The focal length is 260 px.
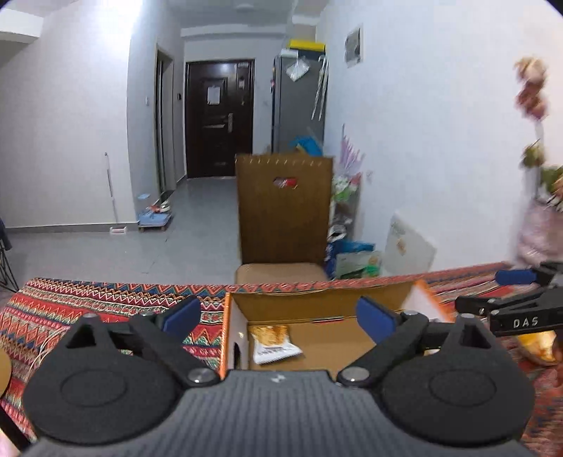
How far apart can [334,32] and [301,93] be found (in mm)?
791

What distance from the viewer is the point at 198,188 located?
3859 millimetres

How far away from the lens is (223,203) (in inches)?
127.58

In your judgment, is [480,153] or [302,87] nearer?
[480,153]

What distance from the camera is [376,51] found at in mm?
1362

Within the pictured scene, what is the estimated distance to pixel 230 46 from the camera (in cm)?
352.4

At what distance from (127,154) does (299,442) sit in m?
2.652

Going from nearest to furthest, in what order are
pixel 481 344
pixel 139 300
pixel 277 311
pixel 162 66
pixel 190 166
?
1. pixel 481 344
2. pixel 277 311
3. pixel 139 300
4. pixel 162 66
5. pixel 190 166

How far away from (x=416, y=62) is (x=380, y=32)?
0.511m

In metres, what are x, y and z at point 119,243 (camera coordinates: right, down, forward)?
(-1.529, 0.085, 2.169)

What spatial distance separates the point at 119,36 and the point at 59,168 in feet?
4.867

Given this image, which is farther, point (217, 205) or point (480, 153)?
point (217, 205)

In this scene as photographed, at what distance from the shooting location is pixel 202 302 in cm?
45.5

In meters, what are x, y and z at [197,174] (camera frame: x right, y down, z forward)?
(-1.451, -1.058, 4.406)

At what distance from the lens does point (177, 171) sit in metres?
3.989

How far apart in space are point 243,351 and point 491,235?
2.947ft

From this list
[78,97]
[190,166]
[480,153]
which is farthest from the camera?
[190,166]

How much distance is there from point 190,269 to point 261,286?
1.541 meters

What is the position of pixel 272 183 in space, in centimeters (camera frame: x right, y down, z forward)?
(-3.0, -20.0, 102.2)

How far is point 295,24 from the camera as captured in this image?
2641 millimetres

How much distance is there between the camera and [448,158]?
92.7 centimetres

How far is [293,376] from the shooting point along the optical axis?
0.194 feet

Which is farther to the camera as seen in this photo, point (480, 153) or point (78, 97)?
point (78, 97)
